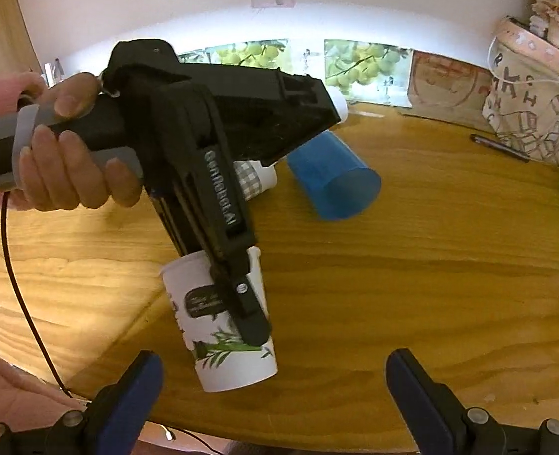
Input: Which is the far one, the spot at (456,71) or the desk seen at (420,290)?
[A] the spot at (456,71) [B] the desk seen at (420,290)
Output: [A] the spot at (456,71)
Input: is the spot at (314,263) closer than 20 centimetres to the camera
[A] Yes [B] No
Output: [B] No
Input: Is the blue cup seen at (336,181) at less than 10 centimetres from the camera?
[A] No [B] Yes
Output: [A] No
